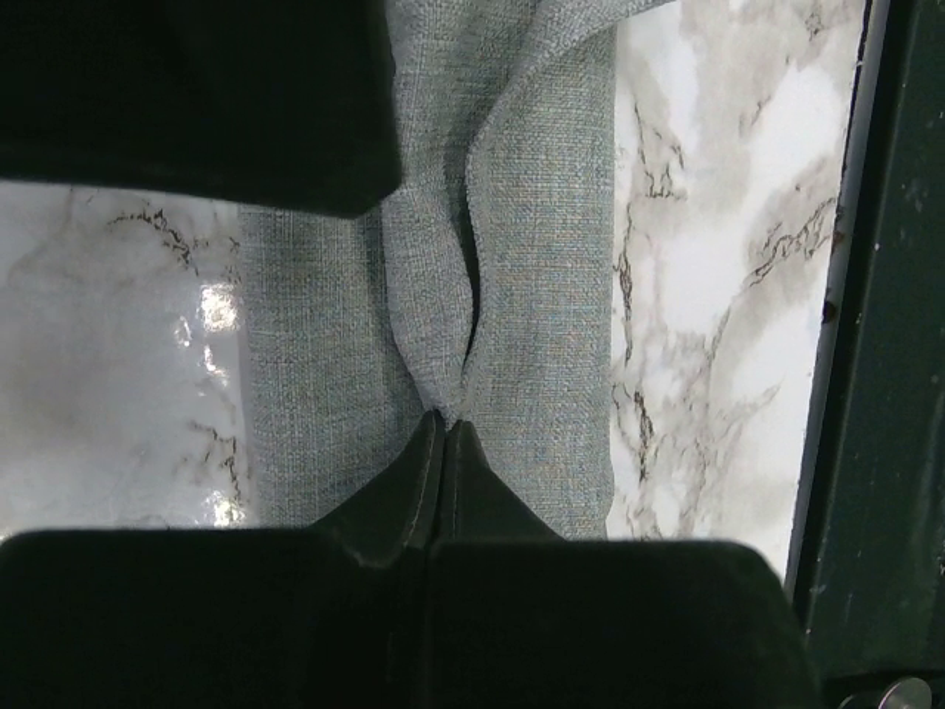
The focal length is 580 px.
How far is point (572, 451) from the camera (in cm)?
16.1
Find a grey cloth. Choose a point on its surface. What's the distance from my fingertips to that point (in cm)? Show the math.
Where the fingertips would meet: pixel (451, 434), depth: about 14.9 cm
Grey cloth: pixel (359, 306), depth: about 14.1 cm
Ahead = object depth - fingertip depth = 14.1 - 14.9 = -0.8 cm
Right of the fingertips: about -2.2 cm
Down from the fingertips: about -3.2 cm
Distance = sqrt(ahead^2 + right^2 + down^2) = sqrt((-0.8)^2 + (-2.2)^2 + (-3.2)^2) = 4.0 cm
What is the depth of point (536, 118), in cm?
13.6
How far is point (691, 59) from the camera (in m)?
0.169
